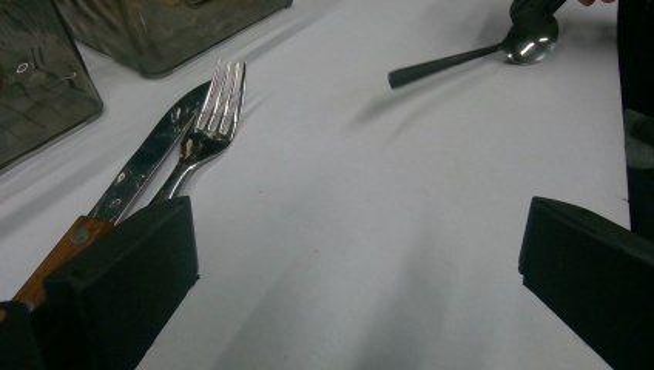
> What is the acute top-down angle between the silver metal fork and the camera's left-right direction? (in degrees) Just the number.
86
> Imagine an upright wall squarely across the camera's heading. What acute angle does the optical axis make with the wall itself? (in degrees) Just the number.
39
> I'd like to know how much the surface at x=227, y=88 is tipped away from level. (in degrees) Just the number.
4
